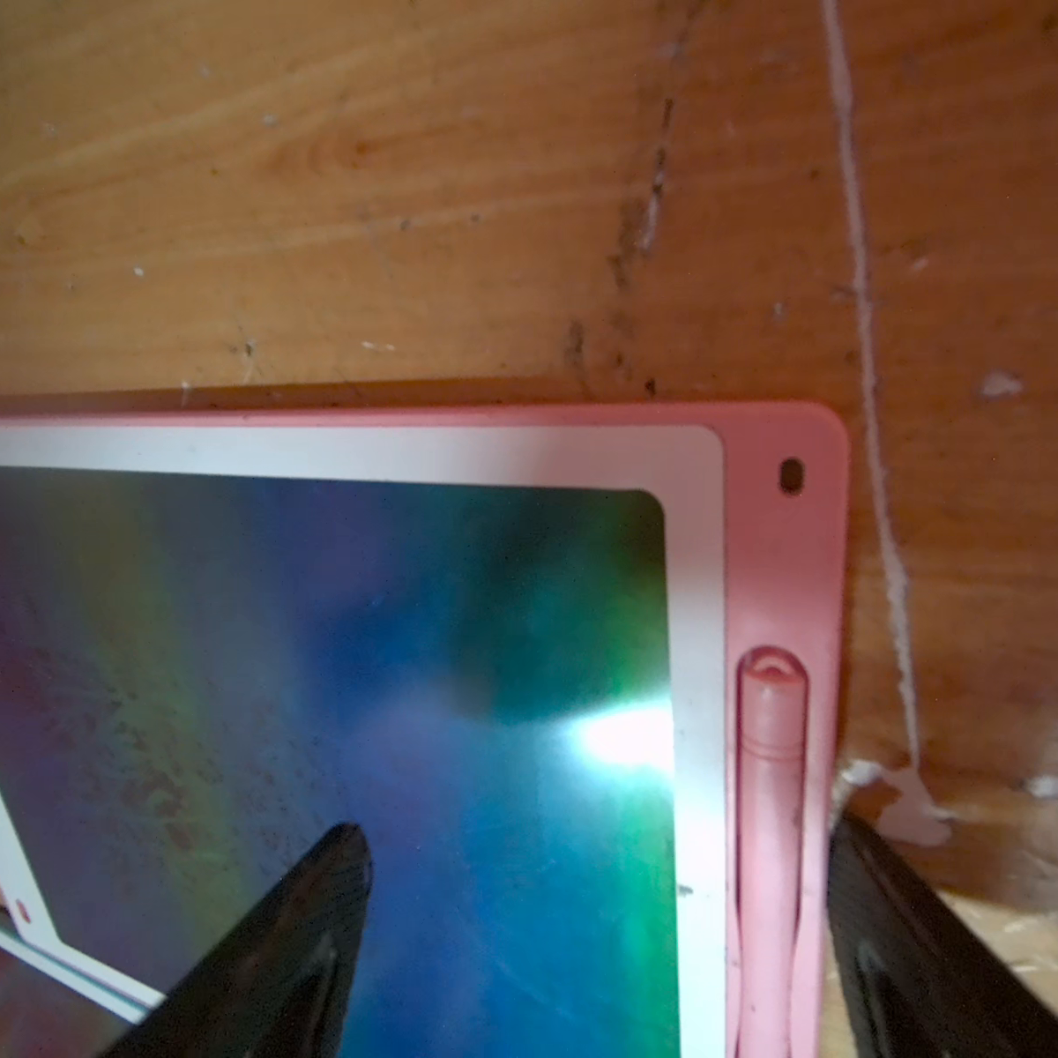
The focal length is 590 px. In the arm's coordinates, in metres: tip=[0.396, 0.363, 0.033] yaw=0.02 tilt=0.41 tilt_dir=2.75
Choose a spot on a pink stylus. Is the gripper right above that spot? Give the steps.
Pink stylus: pixel (772, 778)
Where the gripper would land: (627, 813)
Error right in the picture ≈ 0.023 m
Error up in the picture ≈ 0.014 m
Picture right, in the arm's axes = (cos(yaw), sin(yaw)) = (cos(0.02), sin(0.02)) = (1.000, 0.020)
Picture up, in the arm's axes = (-sin(yaw), cos(yaw)) = (-0.020, 1.000)
Move = error right · picture right + error up · picture up = 0.023 · (1.000, 0.020) + 0.014 · (-0.020, 1.000) = (0.023, 0.014) m
Target = tip + move = (0.396, 0.363) + (0.023, 0.014) = (0.419, 0.377) m
Length of the move = √(0.023² + 0.014²) = 0.027 m
Lined up (within 0.02 m)? 0.027 ≥ 0.02, so no
